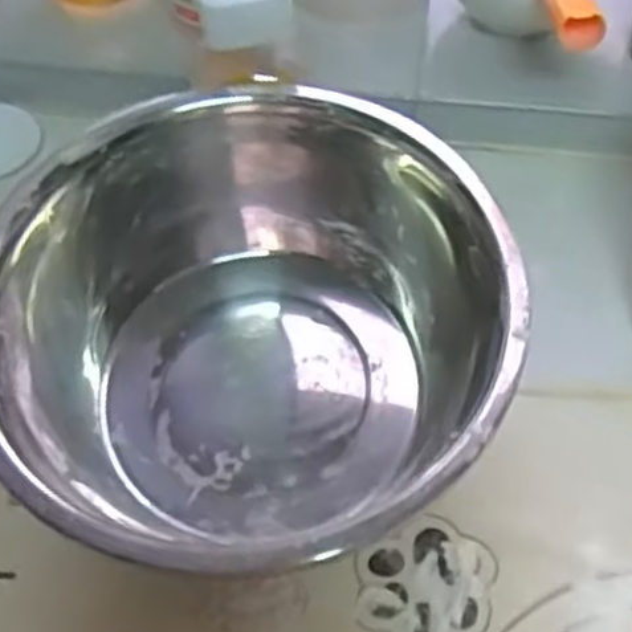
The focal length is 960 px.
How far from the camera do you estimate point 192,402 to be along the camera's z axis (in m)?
0.526

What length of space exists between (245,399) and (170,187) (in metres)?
0.125

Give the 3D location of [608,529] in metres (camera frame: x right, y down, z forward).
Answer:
(0.146, 0.106, 0.477)

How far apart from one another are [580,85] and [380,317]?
8.11 inches

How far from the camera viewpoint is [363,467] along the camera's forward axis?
502 mm

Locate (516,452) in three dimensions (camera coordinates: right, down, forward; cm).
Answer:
(10.4, 7.1, 50.0)

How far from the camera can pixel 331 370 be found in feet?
1.745

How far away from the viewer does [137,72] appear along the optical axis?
73.9 cm

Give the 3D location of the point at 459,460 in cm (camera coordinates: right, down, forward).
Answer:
(5.8, 5.9, 39.1)

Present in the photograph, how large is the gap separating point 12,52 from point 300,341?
0.311 m

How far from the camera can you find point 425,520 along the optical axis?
486 mm

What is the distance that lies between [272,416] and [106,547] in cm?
15.1

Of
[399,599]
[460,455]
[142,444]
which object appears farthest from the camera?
[142,444]

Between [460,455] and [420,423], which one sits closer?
[460,455]

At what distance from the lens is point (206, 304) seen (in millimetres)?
553

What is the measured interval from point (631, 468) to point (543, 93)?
24.9 cm

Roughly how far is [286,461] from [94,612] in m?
0.117

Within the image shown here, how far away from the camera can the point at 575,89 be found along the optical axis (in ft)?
1.968

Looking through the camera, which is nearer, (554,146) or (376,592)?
(376,592)

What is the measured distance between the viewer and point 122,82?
0.741 meters

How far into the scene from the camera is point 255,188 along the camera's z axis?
0.425m

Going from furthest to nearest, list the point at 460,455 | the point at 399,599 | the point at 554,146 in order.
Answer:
the point at 554,146 > the point at 399,599 > the point at 460,455

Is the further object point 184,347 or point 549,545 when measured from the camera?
point 184,347
